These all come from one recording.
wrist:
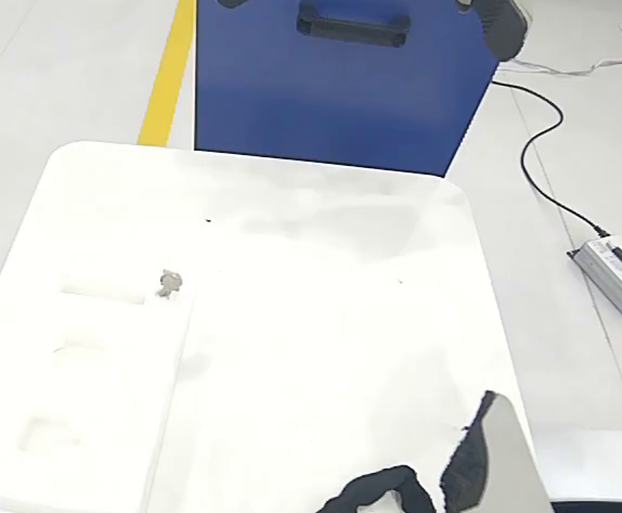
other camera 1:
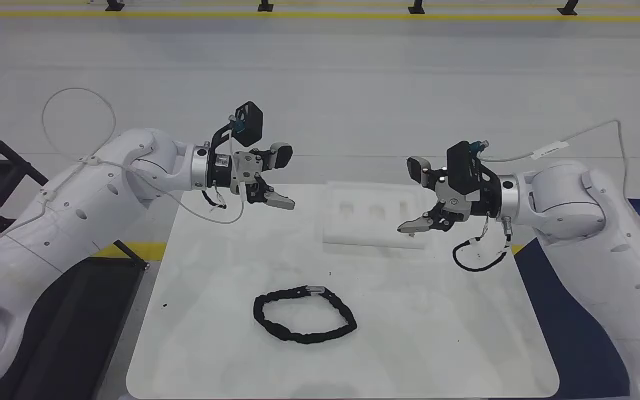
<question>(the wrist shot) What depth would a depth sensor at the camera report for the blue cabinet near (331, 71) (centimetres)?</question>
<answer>79.1</answer>
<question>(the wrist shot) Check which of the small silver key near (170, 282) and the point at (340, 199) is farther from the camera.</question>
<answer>point at (340, 199)</answer>
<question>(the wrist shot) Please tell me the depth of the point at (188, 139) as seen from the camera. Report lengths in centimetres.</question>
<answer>182.2</answer>
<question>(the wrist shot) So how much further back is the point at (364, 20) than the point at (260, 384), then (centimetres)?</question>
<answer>21.6</answer>
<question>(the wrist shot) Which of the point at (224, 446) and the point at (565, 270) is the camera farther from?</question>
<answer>point at (565, 270)</answer>
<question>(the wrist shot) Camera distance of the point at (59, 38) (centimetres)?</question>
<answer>213.1</answer>
